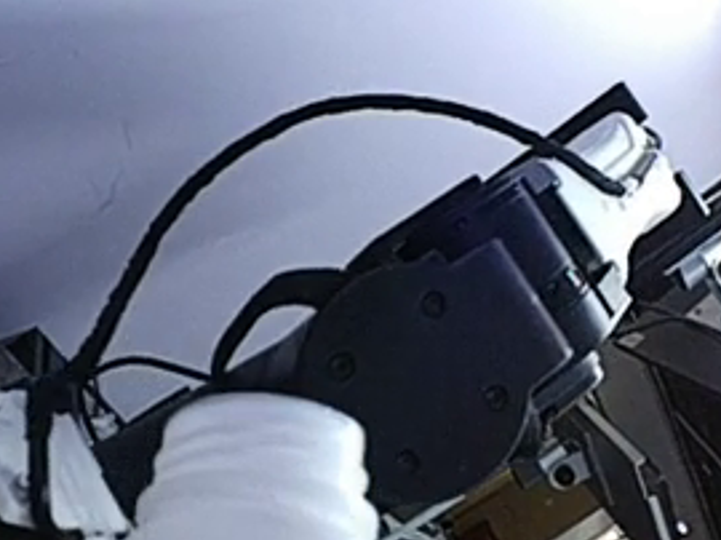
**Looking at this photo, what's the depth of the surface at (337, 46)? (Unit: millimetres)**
717 mm.

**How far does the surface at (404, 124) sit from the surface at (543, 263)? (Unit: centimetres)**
48.0 cm.

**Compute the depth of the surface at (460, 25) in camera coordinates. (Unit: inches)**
29.1 in.

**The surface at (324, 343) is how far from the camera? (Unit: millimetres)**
210 mm.

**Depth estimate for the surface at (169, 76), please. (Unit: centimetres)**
68.8 cm.

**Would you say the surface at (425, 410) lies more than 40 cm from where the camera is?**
No.

